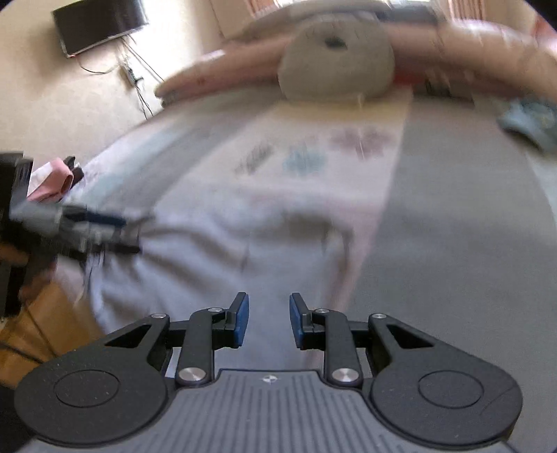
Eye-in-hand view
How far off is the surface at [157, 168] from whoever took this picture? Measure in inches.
20.8 inches
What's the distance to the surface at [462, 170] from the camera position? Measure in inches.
11.0 inches
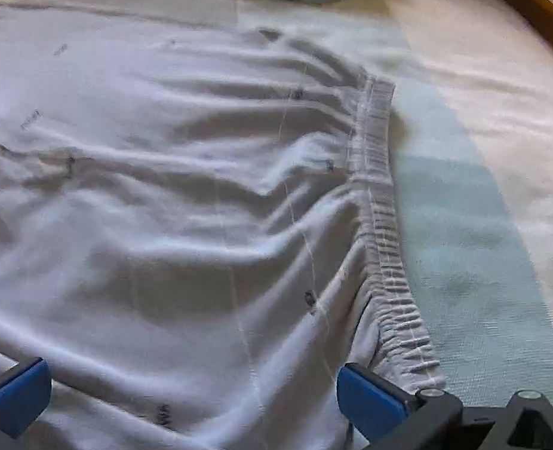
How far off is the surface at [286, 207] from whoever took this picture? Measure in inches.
8.7 inches
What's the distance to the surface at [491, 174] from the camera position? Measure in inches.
11.2 inches
